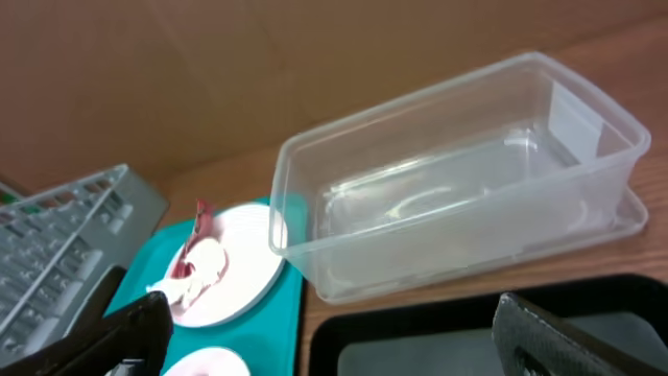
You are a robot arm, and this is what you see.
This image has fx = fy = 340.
- Approach-axis distance from fingertips to the white plate at (233, 296), please. No need to be exact.
- 250 millimetres
- Estimate the left/right move needed to align the gripper with the white plate at (233, 296). No need to be exact.
- 122 millimetres to the left
